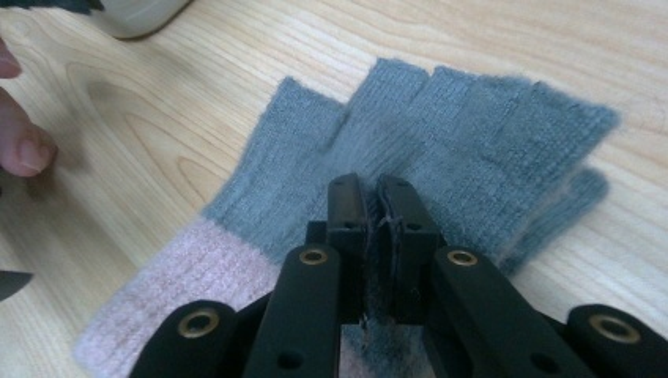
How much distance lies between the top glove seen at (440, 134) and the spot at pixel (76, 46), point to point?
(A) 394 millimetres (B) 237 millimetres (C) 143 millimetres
B

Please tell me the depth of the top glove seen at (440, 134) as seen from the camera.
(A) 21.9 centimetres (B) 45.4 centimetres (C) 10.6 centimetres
C

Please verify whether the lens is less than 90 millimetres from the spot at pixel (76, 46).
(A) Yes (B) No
B

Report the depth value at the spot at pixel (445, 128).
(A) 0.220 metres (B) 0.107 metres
B

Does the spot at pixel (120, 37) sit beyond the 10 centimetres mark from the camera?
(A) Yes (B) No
A

